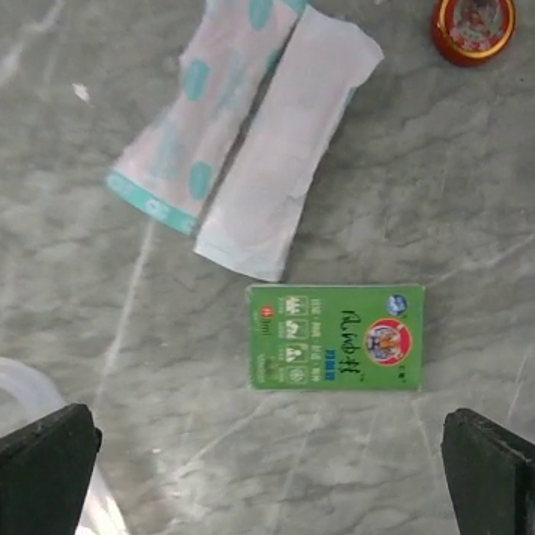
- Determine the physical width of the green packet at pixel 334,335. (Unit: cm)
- 3.5 centimeters
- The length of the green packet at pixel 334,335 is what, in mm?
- 59 millimeters
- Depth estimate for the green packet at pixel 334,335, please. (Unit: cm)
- 20.1 centimeters
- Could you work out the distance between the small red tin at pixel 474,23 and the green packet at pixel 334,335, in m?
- 0.109 meters
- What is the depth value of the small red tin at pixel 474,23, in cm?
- 18.5 centimeters
